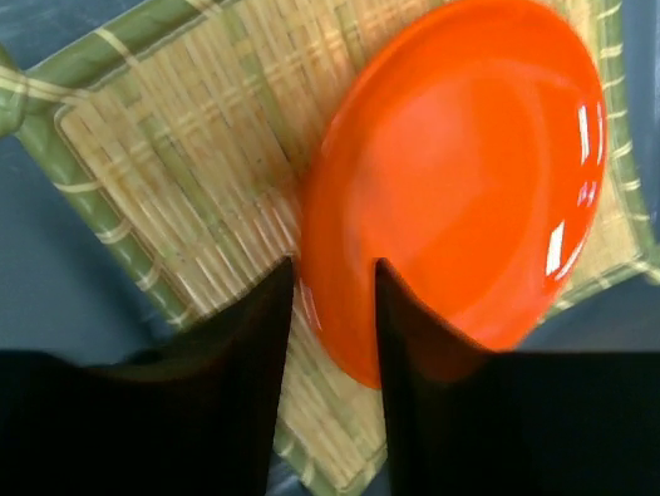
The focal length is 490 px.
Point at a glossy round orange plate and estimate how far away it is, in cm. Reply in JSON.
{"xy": [457, 168], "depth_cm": 18.2}
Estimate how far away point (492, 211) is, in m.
0.195
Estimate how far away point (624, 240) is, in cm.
25.0
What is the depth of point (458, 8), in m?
0.154
